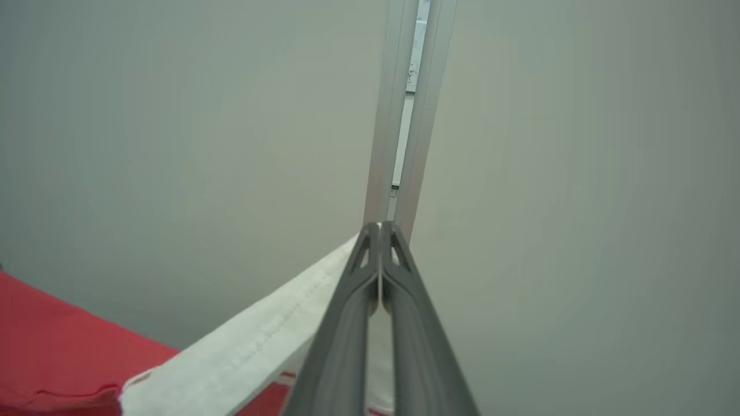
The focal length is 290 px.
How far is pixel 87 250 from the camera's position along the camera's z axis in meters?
0.590

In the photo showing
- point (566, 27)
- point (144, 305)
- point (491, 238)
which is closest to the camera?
point (566, 27)

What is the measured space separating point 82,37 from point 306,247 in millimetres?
526

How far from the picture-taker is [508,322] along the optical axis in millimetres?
478

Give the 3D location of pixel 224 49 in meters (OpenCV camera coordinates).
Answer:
(-0.219, -0.239, 0.425)

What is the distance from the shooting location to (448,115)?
15.72 inches

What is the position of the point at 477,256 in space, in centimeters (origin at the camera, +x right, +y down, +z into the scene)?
(17.3, 8.0, 45.3)

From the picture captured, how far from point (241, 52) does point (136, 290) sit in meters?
0.548

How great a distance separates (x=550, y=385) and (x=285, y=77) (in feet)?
2.271

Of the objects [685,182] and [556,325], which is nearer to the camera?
[685,182]

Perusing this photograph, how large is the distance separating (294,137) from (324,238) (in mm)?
174

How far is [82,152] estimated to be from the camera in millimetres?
519

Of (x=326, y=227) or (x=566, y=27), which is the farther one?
(x=326, y=227)

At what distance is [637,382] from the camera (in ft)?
1.542

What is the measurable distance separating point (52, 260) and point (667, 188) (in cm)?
117.8

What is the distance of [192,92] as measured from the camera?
0.452m

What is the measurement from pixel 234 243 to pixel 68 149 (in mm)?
379

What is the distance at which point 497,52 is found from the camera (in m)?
0.366

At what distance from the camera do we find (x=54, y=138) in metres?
0.521

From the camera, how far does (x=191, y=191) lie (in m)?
0.505

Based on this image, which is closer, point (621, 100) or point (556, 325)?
point (621, 100)

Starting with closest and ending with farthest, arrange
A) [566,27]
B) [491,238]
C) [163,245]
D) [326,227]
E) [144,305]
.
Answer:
[566,27] < [491,238] < [326,227] < [163,245] < [144,305]

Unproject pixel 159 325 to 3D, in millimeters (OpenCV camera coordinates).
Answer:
(-464, 264, 617)
